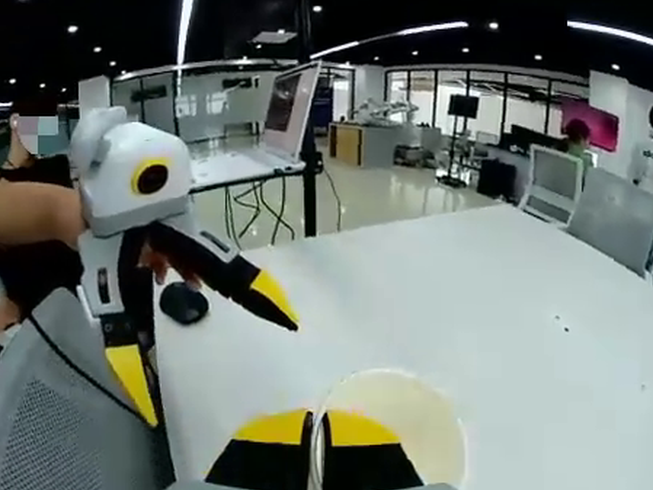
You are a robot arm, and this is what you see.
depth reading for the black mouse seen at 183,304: 16 in
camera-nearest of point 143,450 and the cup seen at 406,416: the cup seen at 406,416
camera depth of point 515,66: 155 in
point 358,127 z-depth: 186 in
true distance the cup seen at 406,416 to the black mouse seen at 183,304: 15 in
